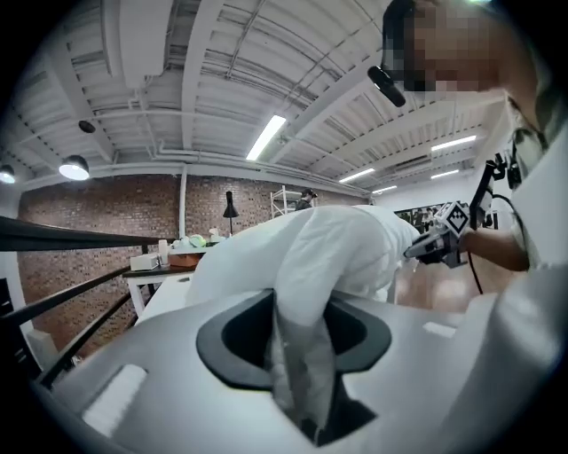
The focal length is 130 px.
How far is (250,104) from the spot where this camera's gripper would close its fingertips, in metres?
2.627

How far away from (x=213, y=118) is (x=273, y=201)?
2464 millimetres

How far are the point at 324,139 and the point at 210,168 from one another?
277.4 centimetres

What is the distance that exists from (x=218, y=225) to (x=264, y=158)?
201.1cm

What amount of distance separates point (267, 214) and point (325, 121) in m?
2.563

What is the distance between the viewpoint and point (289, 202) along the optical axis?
389.3 cm

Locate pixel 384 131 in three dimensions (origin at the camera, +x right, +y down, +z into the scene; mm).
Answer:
(2106, -2030, 2214)

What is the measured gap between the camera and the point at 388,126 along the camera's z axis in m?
2.105

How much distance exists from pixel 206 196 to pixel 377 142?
13.304 ft

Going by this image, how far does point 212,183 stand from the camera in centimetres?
278.8

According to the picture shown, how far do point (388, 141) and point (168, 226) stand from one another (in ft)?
18.278

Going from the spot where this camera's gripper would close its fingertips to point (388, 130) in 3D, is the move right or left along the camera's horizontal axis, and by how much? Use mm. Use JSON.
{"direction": "right", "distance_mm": 2150}

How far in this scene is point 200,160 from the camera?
236.6 cm

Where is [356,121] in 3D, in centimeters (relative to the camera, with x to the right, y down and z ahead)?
(140.4, -214.1, 219.9)

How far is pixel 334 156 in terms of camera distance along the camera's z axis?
3.151 metres

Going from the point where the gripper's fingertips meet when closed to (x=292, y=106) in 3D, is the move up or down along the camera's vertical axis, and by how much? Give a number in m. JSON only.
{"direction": "up", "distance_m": 2.061}

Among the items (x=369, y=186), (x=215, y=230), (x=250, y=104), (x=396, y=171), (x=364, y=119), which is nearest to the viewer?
(x=215, y=230)

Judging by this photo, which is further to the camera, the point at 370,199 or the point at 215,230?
the point at 370,199

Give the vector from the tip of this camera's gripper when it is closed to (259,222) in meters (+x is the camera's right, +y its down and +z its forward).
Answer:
(-0.748, -0.103, 3.276)

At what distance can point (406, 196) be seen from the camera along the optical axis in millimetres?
4339

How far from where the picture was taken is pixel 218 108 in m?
1.641

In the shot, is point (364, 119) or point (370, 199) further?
point (370, 199)

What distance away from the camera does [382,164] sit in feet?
11.942

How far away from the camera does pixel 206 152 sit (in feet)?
7.530

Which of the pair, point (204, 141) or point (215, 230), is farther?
point (204, 141)

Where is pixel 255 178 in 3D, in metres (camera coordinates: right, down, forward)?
(-0.887, -1.212, 3.411)

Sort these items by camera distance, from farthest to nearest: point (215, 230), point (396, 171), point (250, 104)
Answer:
point (396, 171), point (250, 104), point (215, 230)
